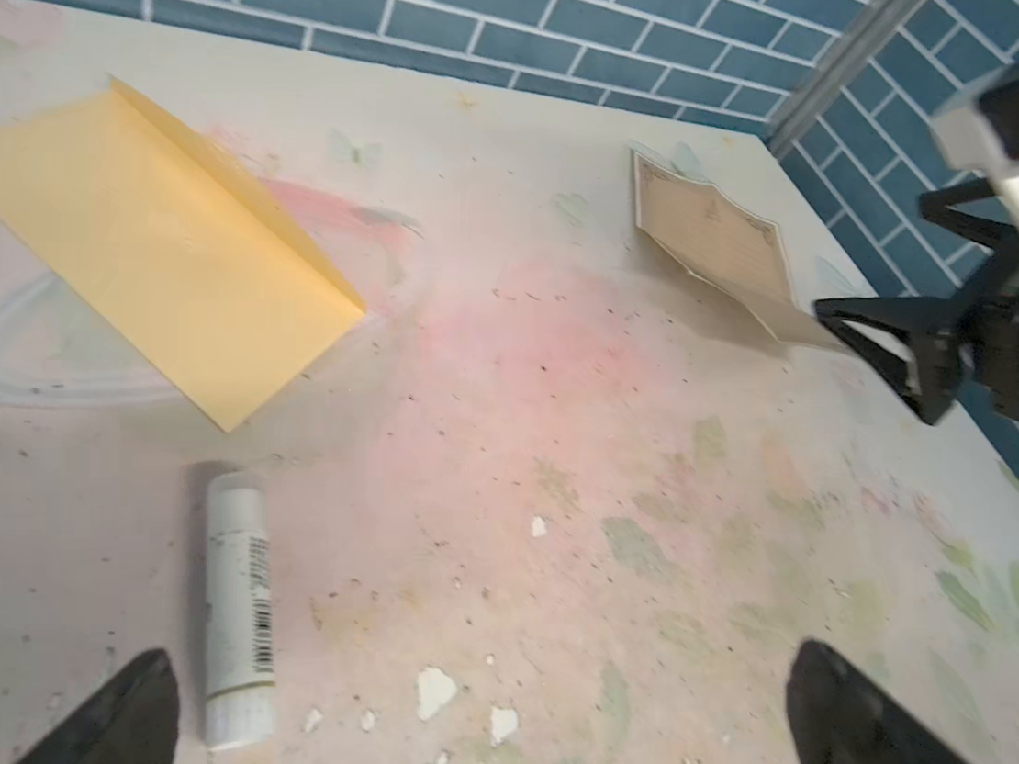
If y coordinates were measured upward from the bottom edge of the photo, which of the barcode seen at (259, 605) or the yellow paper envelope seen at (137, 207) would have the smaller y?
the barcode

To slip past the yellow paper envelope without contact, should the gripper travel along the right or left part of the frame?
right

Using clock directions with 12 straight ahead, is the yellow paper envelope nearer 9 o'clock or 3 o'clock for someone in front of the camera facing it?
3 o'clock

